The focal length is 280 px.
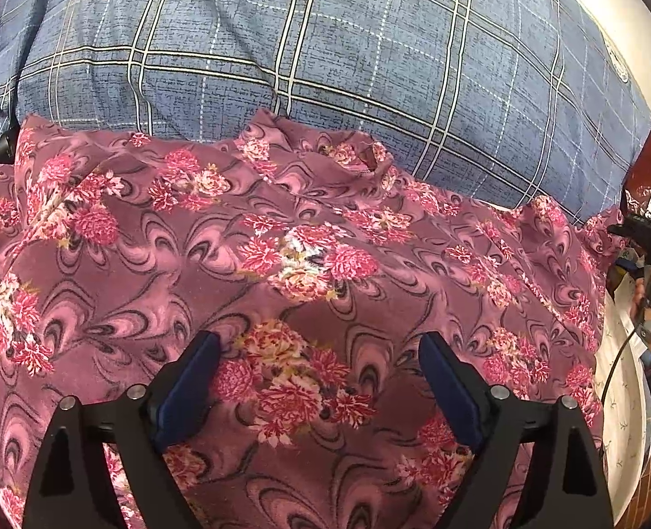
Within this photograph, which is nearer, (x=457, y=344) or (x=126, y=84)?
(x=457, y=344)

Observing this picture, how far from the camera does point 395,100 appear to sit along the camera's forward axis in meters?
0.20

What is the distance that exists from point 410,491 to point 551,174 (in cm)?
35.6

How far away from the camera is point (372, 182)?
0.20m

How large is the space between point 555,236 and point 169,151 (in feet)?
1.06

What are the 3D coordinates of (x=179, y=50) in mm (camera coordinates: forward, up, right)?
(163, 188, -128)

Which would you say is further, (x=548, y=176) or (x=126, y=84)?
(x=548, y=176)

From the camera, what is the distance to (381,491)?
72 millimetres

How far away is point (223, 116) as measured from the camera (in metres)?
0.22

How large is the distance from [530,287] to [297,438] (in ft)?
0.64

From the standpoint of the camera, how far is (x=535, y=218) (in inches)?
8.06

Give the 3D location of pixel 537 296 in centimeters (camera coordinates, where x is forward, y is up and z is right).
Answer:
(16.4, -2.5, 16.2)

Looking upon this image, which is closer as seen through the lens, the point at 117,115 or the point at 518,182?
the point at 117,115

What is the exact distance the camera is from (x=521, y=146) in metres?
0.22

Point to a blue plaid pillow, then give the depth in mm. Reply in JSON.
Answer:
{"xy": [333, 55], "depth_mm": 177}

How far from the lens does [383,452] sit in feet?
0.27

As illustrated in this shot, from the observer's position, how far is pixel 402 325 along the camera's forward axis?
120 mm

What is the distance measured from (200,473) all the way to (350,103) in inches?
10.16
